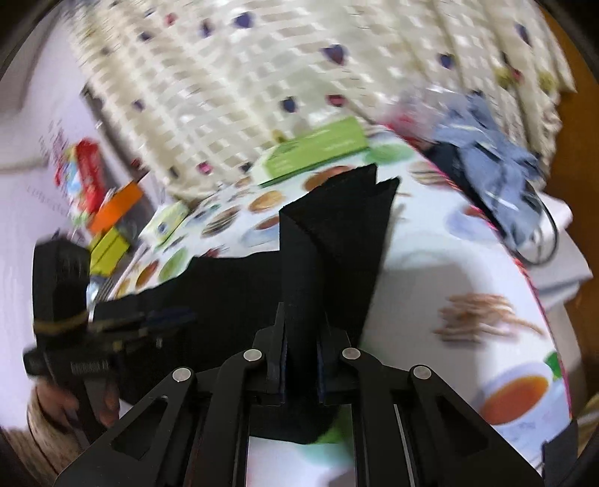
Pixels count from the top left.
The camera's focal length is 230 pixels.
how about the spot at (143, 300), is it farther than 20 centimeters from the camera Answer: yes
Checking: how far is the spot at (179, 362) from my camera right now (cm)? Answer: Close to 17.9 centimeters.
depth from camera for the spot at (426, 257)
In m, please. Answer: Depth: 0.166 meters.
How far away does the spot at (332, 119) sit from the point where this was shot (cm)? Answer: Approximately 51.7 centimeters.
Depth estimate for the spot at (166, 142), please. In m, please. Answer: Looks like 0.563 meters.
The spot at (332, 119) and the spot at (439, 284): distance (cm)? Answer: Somewhere around 52.0 centimeters.
